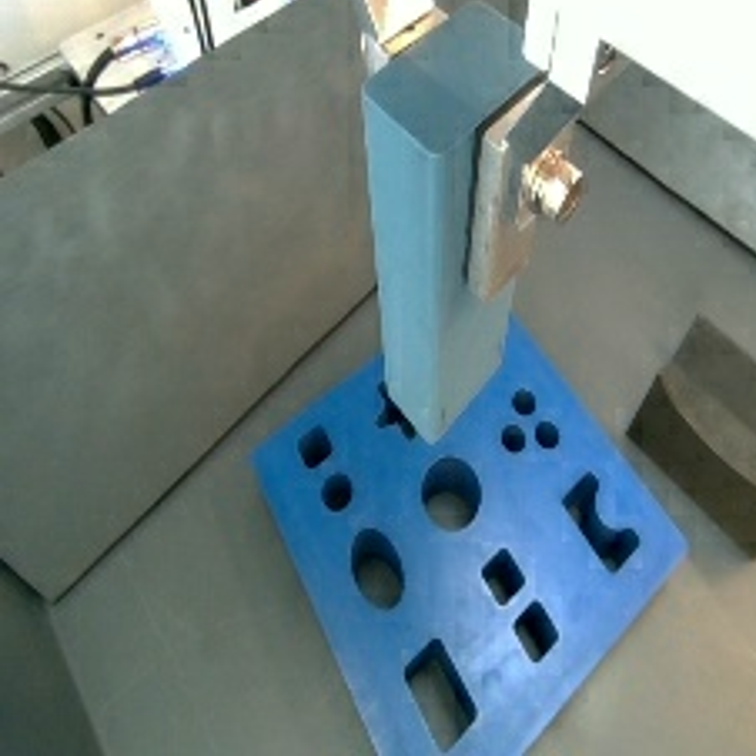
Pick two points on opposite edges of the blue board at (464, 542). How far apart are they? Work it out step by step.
True span ≈ 22.7 cm
Endpoints: (331, 644), (605, 435)
Span in pixels = √((605 - 331)² + (644 - 435)²) = 345 px
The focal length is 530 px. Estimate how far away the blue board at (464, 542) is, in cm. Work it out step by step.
Depth = focal length · true span / span in pixels = 530 · 22.7 / 345 = 34.9 cm
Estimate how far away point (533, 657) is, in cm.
36.3
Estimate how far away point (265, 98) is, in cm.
43.6
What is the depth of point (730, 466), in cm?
38.2
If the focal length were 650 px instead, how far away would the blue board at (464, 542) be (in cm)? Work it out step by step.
Depth = focal length · true span / span in pixels = 650 · 22.7 / 345 = 42.8 cm
